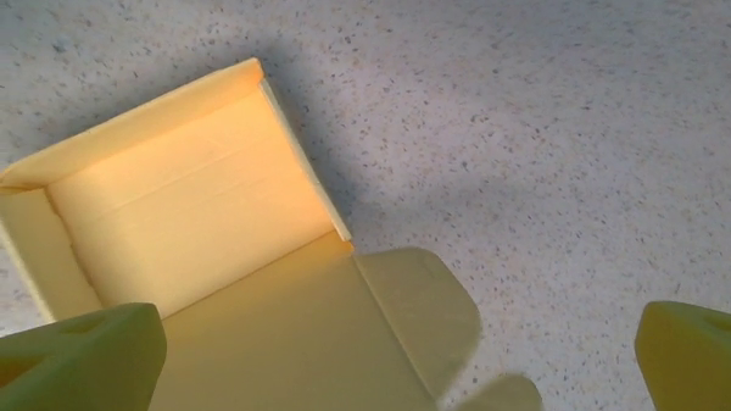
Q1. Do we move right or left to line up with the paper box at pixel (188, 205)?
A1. left

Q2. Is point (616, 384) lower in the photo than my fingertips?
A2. yes

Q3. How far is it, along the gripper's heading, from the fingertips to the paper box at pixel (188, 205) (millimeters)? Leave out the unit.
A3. 170

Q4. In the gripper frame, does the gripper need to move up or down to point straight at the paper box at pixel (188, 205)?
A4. down

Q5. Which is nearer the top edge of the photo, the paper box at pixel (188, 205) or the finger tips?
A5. the paper box at pixel (188, 205)

